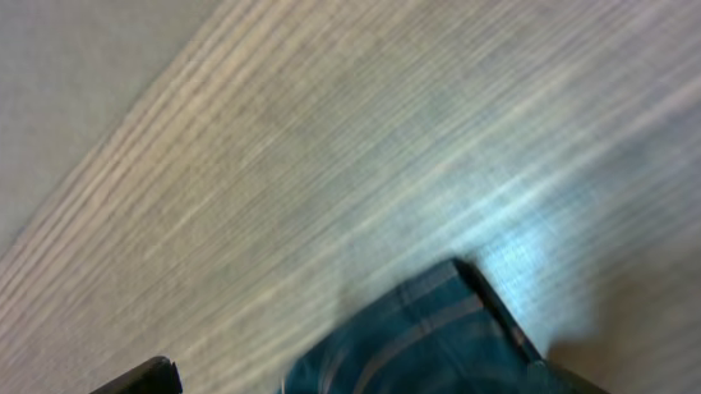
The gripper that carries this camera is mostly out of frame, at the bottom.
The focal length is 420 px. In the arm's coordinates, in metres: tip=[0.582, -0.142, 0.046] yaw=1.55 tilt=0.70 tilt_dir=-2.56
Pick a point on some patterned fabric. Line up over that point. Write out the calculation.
Patterned fabric: pixel (400, 390)
Spot straight below the gripper: (413, 350)
Offset right in the picture: about -0.005 m
Offset up in the picture: about -0.013 m
Picture right, in the arm's axes = (cos(yaw), sin(yaw)) = (cos(1.55), sin(1.55)) = (0.021, 1.000)
Picture up, in the arm's axes = (-sin(yaw), cos(yaw)) = (-1.000, 0.021)
Move = offset right * picture right + offset up * picture up = -0.005 * (0.021, 1.000) + (-0.013) * (-1.000, 0.021) = (0.013, -0.005) m
Target = tip + move = (0.582, -0.142) + (0.013, -0.005) = (0.595, -0.147) m
Distance to move = sqrt(0.013^2 + (-0.005)^2) = 0.014 m
Lined up to begin with (within 0.02 m)? 0.014 < 0.02, so yes
